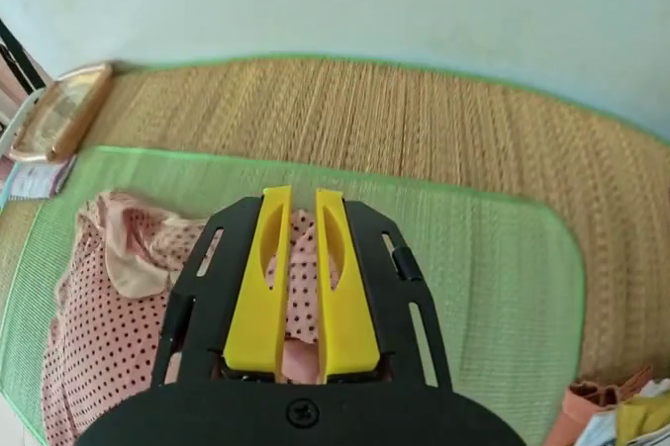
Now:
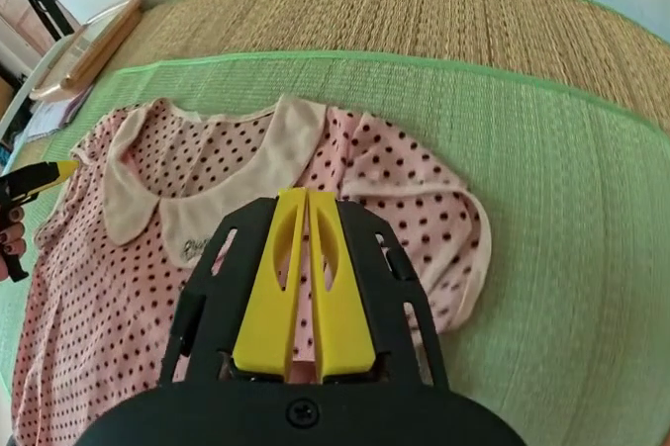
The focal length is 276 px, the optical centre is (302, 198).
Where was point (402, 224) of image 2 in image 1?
hidden
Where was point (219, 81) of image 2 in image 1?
[193, 180]
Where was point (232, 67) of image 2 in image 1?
[201, 168]
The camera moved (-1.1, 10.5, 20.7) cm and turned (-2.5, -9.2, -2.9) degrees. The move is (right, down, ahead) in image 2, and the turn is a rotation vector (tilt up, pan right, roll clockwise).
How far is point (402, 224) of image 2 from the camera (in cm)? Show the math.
Match in image 1: hidden, so can't triangulate
Depth by eye ≈ 22.6 cm
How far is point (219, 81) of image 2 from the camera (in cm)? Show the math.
Match in image 1: (193, 180)
Lens distortion: too large to triangulate
Depth by eye ≈ 39.4 cm
